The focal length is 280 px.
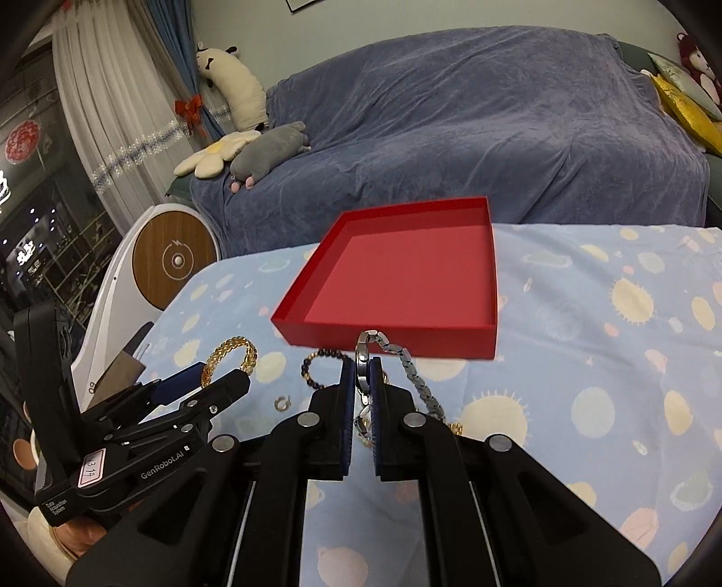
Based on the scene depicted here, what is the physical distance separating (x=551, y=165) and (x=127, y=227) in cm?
181.5

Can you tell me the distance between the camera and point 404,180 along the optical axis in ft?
2.664

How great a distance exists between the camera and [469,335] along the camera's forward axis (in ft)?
0.725

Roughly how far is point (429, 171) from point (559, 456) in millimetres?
797

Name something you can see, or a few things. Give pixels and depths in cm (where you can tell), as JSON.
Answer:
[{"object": "silver watch", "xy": [408, 365]}, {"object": "red box", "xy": [406, 280], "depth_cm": 36.0}]

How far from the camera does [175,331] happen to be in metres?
0.465

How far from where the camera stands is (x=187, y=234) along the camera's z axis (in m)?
1.058

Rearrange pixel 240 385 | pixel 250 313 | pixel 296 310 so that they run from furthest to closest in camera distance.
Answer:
1. pixel 250 313
2. pixel 296 310
3. pixel 240 385

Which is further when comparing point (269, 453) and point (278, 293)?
point (278, 293)

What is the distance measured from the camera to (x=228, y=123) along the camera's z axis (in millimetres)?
1552

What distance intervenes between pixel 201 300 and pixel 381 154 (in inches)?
27.98

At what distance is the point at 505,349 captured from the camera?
23.9cm

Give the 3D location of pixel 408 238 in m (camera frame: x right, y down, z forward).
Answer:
(0.074, -0.087, 0.428)

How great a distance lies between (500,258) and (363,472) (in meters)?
0.293

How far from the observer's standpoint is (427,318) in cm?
30.2

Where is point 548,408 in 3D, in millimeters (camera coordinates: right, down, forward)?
(158, 97, 181)

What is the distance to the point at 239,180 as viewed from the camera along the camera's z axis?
114.9cm

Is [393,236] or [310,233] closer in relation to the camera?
[393,236]
